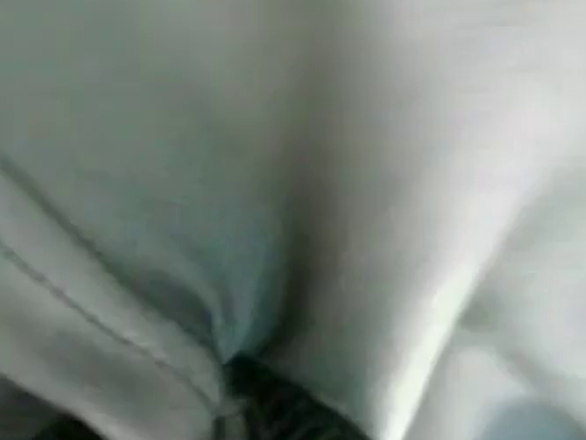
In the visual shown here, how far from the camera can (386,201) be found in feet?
0.41

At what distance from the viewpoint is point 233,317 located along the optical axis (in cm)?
12.9

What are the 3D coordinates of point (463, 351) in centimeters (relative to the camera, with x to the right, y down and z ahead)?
(3.0, 2.3, 14.1)

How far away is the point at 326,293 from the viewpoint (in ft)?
0.43

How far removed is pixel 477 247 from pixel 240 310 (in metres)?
0.04

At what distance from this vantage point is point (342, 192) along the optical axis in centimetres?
12.6

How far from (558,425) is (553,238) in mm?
39

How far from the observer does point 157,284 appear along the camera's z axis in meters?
0.12

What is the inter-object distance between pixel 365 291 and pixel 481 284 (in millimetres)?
21

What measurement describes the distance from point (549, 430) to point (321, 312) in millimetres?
54

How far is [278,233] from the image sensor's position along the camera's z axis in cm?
12.9

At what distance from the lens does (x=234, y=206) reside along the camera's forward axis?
126 mm

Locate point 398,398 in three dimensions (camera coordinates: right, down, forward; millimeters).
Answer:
(18, 31, 135)

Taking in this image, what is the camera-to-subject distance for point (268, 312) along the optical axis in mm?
132
